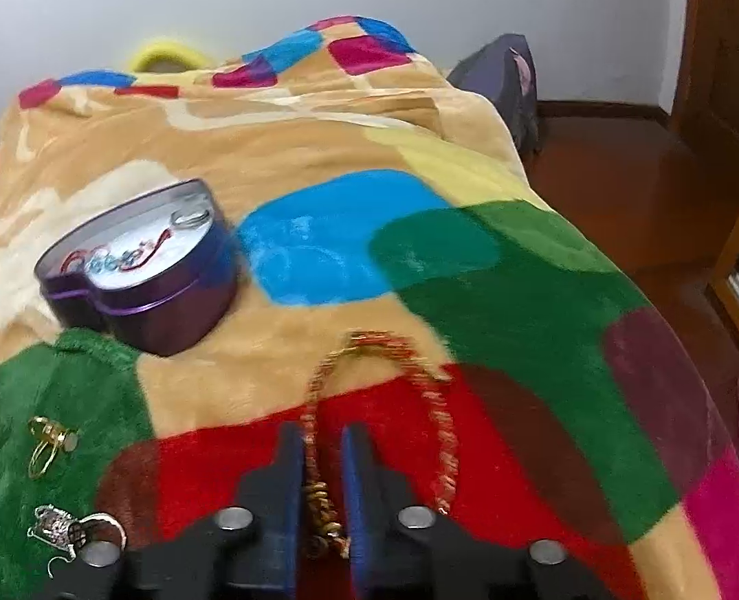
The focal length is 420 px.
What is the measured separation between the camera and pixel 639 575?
0.09 m

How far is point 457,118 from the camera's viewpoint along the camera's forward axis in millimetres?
431

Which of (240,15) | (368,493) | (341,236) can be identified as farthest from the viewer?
(240,15)

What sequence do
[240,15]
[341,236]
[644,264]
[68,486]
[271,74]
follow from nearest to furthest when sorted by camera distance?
[68,486]
[341,236]
[271,74]
[644,264]
[240,15]

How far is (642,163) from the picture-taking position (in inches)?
52.02

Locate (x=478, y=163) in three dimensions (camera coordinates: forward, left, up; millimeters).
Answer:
(261, -72, 89)

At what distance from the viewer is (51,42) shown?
3.139 ft

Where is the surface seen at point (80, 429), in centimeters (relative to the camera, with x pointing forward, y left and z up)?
(12.9, 10.9, -4.8)

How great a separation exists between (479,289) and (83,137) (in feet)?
1.22

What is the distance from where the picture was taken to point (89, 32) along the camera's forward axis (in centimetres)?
98.7

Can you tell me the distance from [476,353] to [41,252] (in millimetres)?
294

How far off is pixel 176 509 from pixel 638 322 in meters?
0.19

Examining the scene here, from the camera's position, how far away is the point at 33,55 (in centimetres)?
95.9

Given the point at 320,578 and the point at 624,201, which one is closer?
the point at 320,578

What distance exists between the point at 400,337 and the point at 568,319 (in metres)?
0.07

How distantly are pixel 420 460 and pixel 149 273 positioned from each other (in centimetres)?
11.3

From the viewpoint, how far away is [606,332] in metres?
0.15

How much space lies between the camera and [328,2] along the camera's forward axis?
1127 millimetres

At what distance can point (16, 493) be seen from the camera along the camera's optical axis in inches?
4.21

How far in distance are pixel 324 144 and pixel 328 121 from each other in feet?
0.18

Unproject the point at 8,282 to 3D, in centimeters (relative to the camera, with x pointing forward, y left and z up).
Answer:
(21.7, 24.9, 1.8)

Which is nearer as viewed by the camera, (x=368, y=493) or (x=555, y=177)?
(x=368, y=493)
